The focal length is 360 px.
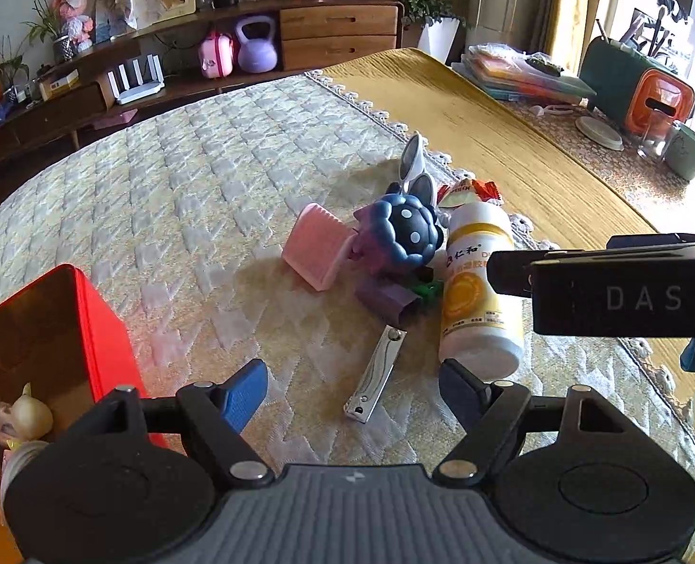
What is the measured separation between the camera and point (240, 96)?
420 millimetres

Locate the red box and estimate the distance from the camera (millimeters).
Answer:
(105,325), 165 millimeters

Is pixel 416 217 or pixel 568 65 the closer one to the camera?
pixel 416 217

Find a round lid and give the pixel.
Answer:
[17, 458]

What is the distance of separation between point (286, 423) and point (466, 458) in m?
0.130

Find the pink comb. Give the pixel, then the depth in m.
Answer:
(317, 253), 0.216 m

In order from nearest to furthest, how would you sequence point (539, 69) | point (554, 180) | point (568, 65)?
point (554, 180), point (539, 69), point (568, 65)

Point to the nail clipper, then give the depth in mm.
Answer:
(375, 375), 182 mm

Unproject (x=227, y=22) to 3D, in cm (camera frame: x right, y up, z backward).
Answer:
(-52.4, 111.9, -117.6)

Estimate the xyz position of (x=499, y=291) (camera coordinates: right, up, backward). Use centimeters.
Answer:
(6.5, -0.4, -14.5)

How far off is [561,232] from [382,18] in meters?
1.417

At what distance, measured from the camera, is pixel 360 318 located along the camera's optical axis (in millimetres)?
212

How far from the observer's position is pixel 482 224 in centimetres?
20.1

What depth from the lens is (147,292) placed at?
0.732ft

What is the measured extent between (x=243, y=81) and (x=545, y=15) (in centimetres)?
134.9

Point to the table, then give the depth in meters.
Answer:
(215, 163), 0.319 meters

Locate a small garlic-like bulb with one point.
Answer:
(32, 415)

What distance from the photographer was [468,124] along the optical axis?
373 mm

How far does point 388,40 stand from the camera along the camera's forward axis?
4.204 ft

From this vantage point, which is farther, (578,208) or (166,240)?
(578,208)

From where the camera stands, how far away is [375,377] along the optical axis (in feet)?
0.596

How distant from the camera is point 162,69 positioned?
1.362 m

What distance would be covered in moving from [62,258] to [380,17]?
4.909 ft
